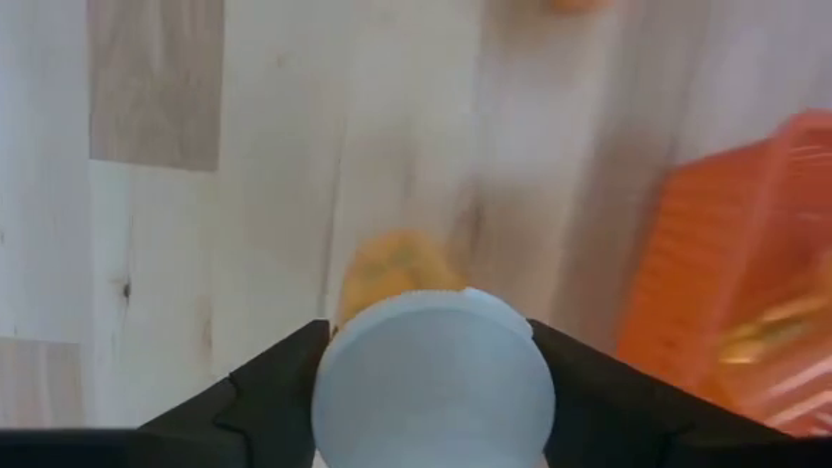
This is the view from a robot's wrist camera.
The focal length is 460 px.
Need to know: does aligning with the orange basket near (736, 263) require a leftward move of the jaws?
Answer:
no
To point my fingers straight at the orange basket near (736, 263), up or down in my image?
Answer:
up
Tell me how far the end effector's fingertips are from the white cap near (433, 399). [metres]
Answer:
0.029 meters
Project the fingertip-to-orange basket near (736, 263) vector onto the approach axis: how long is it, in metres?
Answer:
0.013 meters
